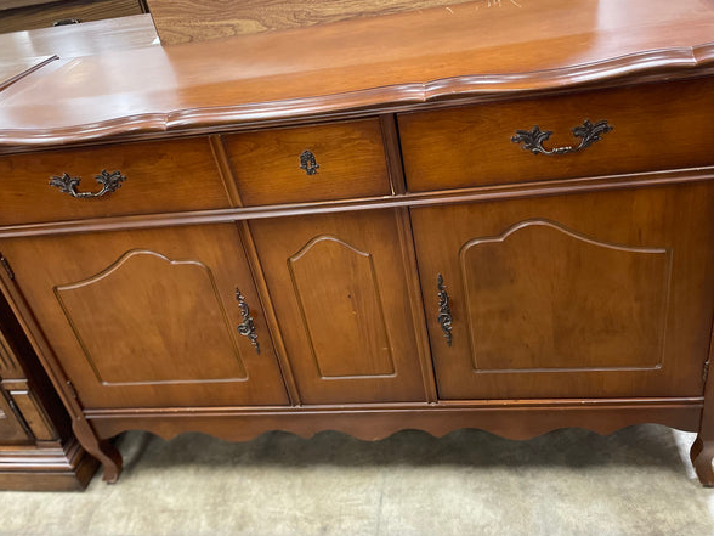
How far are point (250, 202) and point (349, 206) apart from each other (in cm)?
17

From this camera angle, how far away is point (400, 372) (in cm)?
130

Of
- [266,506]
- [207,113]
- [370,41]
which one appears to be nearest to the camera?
[207,113]

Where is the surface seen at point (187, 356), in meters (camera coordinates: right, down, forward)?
(-0.35, 0.18, 1.35)

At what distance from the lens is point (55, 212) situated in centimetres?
118

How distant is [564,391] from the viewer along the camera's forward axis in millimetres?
1265

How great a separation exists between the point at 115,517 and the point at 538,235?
1.13 m

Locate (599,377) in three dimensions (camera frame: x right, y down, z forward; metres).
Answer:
(0.46, 0.21, 1.23)

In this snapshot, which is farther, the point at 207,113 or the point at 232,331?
the point at 232,331

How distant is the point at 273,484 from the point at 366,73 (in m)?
0.96

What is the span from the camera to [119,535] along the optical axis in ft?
4.80

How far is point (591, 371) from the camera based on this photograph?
4.03ft

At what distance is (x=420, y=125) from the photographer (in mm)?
1003

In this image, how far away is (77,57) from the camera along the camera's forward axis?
1484 mm

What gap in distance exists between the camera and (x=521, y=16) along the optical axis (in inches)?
46.9

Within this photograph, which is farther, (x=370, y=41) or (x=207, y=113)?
(x=370, y=41)

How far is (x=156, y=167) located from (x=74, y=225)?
0.21 meters

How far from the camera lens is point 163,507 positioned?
1512 millimetres

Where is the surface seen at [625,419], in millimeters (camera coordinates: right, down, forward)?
(522, 294, 1276)

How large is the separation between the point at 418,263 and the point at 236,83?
17.5 inches

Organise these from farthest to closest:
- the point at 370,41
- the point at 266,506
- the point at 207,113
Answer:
the point at 266,506 > the point at 370,41 > the point at 207,113

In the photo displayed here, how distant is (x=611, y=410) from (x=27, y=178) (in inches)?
45.7

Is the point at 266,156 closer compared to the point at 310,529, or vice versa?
the point at 266,156
